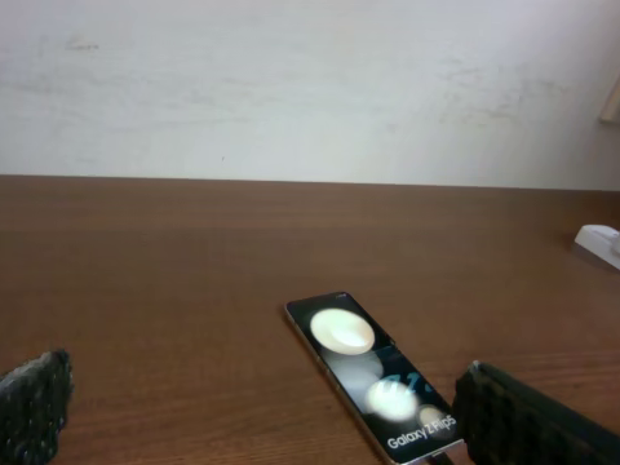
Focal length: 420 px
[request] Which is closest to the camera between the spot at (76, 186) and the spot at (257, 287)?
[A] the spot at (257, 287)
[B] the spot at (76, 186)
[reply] A
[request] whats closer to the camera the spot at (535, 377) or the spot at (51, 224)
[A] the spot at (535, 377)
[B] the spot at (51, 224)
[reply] A
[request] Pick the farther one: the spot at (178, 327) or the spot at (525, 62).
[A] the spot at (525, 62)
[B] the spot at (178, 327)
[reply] A
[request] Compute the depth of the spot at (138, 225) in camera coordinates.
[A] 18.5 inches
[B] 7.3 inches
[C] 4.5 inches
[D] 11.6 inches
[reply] A
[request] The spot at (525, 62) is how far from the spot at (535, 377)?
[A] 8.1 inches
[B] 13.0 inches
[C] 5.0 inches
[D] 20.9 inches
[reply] D
